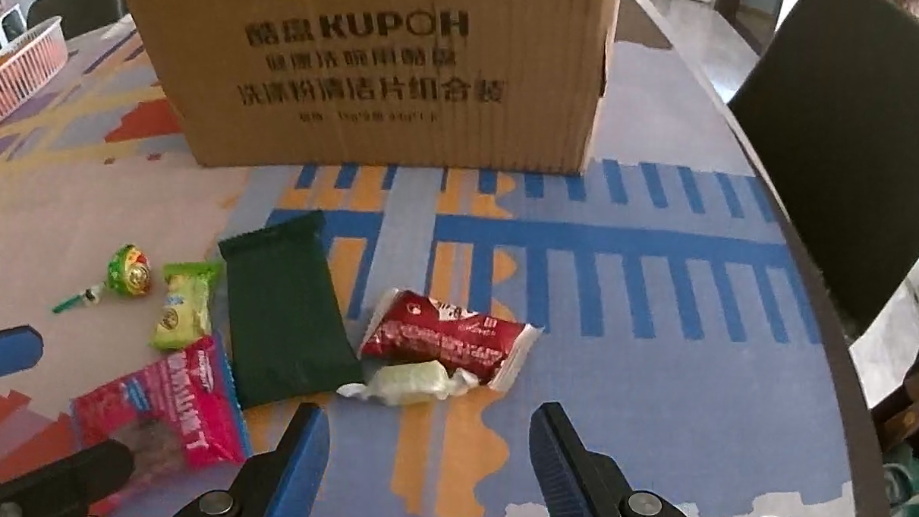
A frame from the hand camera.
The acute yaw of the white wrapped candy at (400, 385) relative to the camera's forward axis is 83 degrees.
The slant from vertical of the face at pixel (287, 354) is 87 degrees.
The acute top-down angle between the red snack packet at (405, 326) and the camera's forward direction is 73 degrees.
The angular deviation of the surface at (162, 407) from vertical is 81 degrees.
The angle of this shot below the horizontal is 50 degrees.
